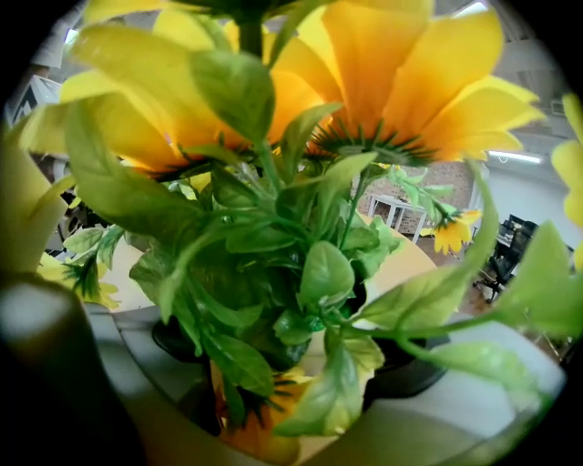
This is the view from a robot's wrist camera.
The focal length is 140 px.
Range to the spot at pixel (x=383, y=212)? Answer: 217 centimeters
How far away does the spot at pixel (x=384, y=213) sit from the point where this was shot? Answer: 218 centimeters
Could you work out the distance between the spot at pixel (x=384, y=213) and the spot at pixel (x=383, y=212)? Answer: 5 centimeters
